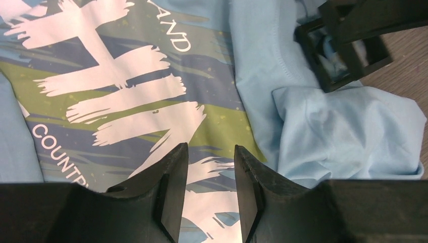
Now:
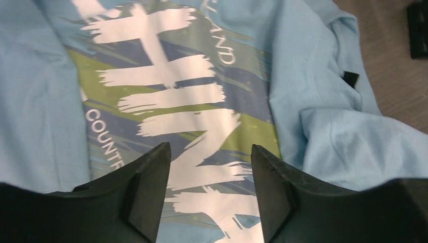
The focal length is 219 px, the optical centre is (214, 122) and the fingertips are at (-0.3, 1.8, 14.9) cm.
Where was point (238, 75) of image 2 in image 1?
[197, 63]
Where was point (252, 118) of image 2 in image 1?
[218, 107]
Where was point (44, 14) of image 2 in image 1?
out of view
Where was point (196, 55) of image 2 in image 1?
[143, 47]
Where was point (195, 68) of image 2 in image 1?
[145, 61]
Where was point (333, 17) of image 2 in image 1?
out of view
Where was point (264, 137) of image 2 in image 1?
[234, 126]
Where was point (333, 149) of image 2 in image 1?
[310, 127]
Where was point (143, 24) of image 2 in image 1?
[78, 19]
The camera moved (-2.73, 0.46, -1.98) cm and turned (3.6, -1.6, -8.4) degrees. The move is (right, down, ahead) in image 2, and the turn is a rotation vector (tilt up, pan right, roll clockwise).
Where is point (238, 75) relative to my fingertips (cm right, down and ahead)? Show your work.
Same point in image 1: (197, 63)
Lens distortion: small
Without the rotation = (197, 63) rotated by (-3.6, 1.6, 8.4) degrees = (211, 76)
Parallax in x = 211 − 238 = -27 px
Pixels from centre = 211 − 214 = -3 px
Depth = (focal length × move right − pixels from centre × move ahead) / parallax = (219 × (-2.73) − (-3) × (-1.98)) / (-27) = (-597.87 − 5.94) / (-27) = -603.81 / (-27) = 22.4 cm
Right of the camera = (x − centre x) × depth / focal length = (238 − 214) × 22.4 / 219 = 2.5 cm
Down from the camera = (y − centre y) × depth / focal length = (75 − 122) × 22.4 / 219 = -4.8 cm
Offset = (right, down, depth) − fingertips = (2.5, -4.8, 22.4) − (-0.3, 1.8, 14.9) = (2.8, -6.6, 7.5) cm
Would closing now pinch that exact spot? no
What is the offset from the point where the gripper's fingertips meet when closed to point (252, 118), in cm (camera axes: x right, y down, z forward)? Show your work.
Same point in image 1: (218, 107)
Lens distortion: small
Without the rotation = (218, 107) rotated by (-3.6, 1.6, 8.4) degrees = (225, 122)
Parallax in x = 225 − 252 = -27 px
Pixels from centre = 225 − 214 = 11 px
Depth = (focal length × move right − pixels from centre × move ahead) / parallax = (219 × (-2.73) − 11 × (-1.98)) / (-27) = (-597.87 − (-21.78)) / (-27) = -576.09 / (-27) = 21.3 cm
Right of the camera = (x − centre x) × depth / focal length = (252 − 214) × 21.3 / 219 = 3.7 cm
Down from the camera = (y − centre y) × depth / focal length = (118 − 122) × 21.3 / 219 = -0.4 cm
Offset = (right, down, depth) − fingertips = (3.7, -0.4, 21.3) − (-0.3, 1.8, 14.9) = (4.0, -2.2, 6.4) cm
Would closing now pinch that exact spot? no
